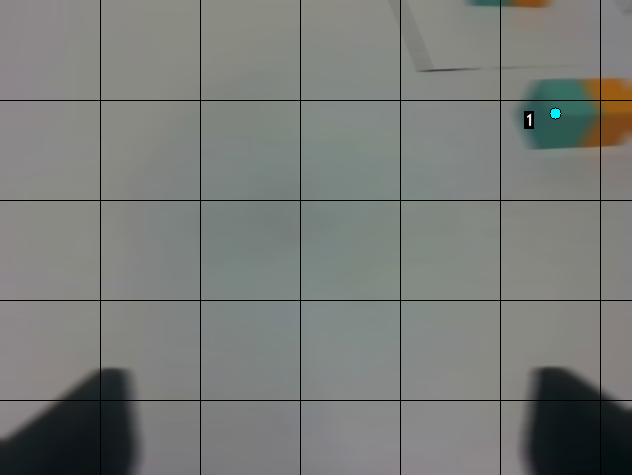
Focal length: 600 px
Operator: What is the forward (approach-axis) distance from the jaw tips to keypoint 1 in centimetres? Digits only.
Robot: 36.6
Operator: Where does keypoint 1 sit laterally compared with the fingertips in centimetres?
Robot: right: 18.0
